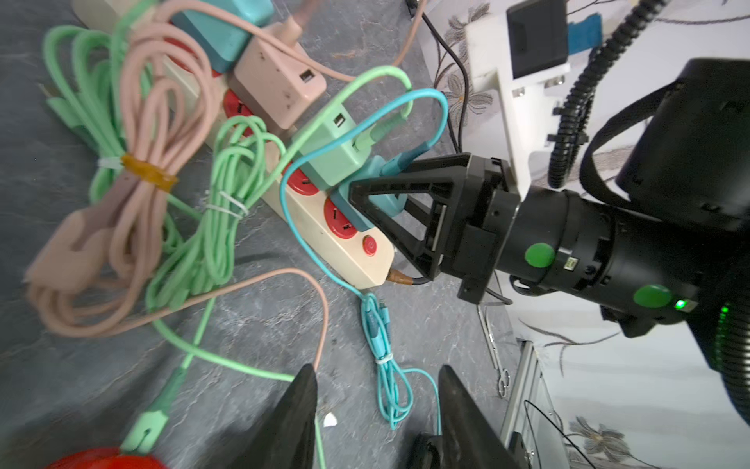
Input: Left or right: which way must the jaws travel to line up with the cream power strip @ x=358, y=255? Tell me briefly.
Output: Left, judging by the image.
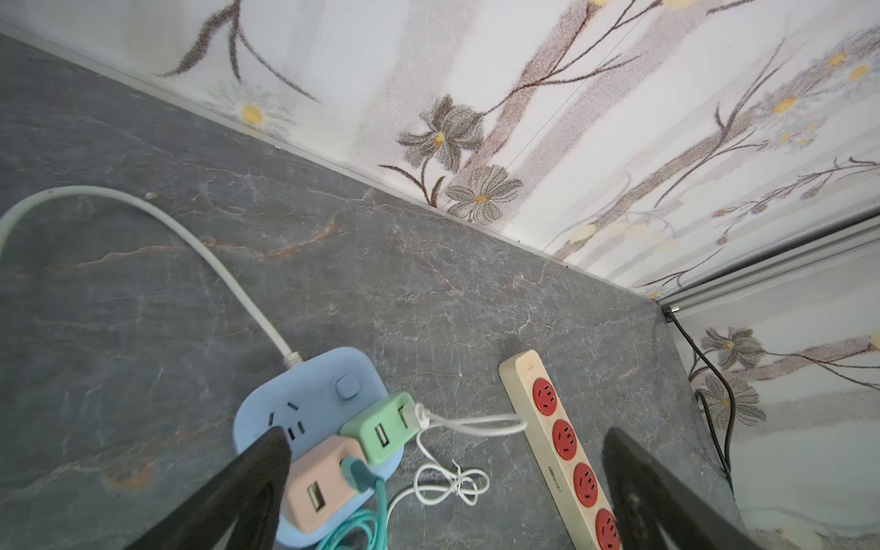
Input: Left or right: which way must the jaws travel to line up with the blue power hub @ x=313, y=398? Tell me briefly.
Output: Left, judging by the image.
